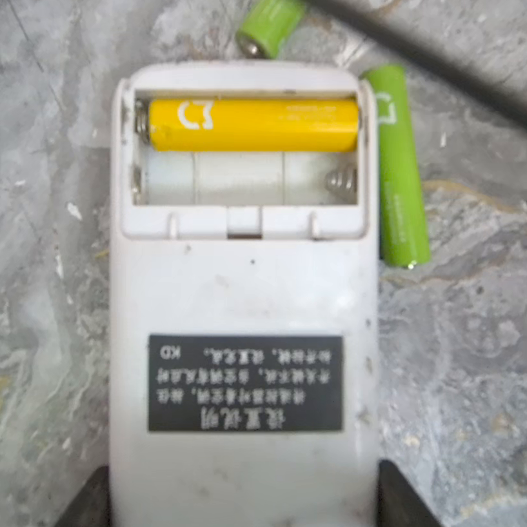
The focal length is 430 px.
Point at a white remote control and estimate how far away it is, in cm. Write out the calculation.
Position in the image: (242, 278)
Opposite edges: (109, 336), (377, 343)
Size in pixels = √((377 − 109)² + (343 − 336)²) = 268 px
Real size ≈ 5.1 cm
Depth = focal length × real size / size in pixels = 430 × 5.1 / 268 = 8.2 cm
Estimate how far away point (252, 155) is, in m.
0.093
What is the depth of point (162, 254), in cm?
8.3
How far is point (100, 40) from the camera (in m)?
0.100
